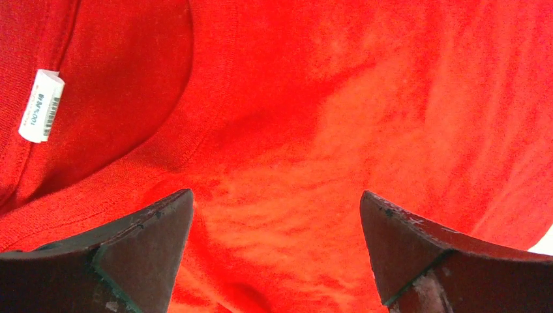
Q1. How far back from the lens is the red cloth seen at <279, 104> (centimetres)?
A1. 16.8 centimetres.

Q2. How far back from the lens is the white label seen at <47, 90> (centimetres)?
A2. 11.0 centimetres.

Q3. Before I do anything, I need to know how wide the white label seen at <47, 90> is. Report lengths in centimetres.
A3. 1.2 centimetres.

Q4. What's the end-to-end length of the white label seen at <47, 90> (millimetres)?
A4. 30 millimetres.

